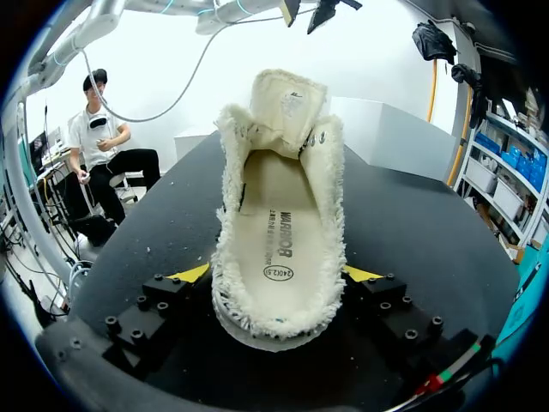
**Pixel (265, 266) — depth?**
10.5 cm.

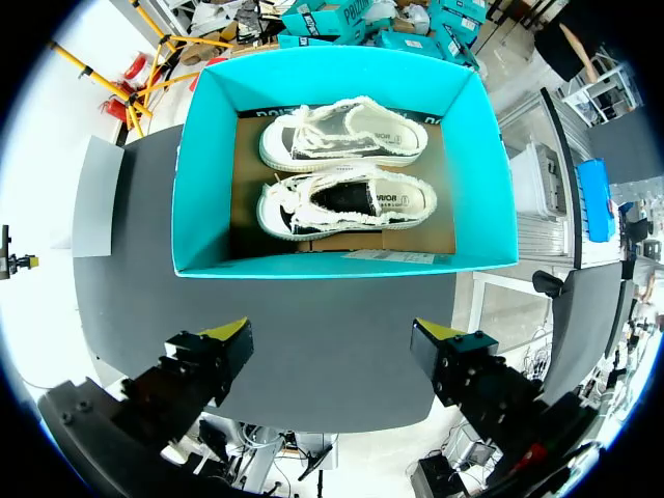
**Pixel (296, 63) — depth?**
21.4 cm.

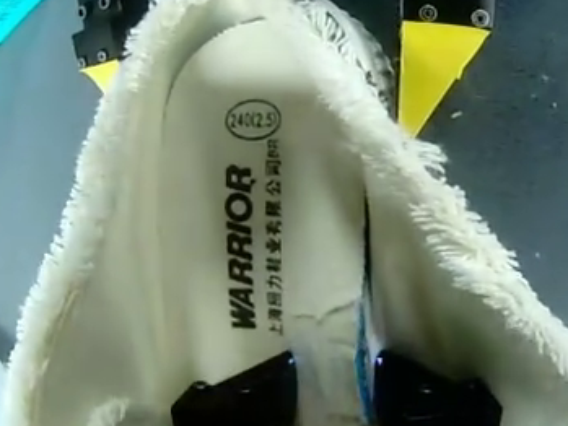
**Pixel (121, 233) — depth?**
8.3 cm.

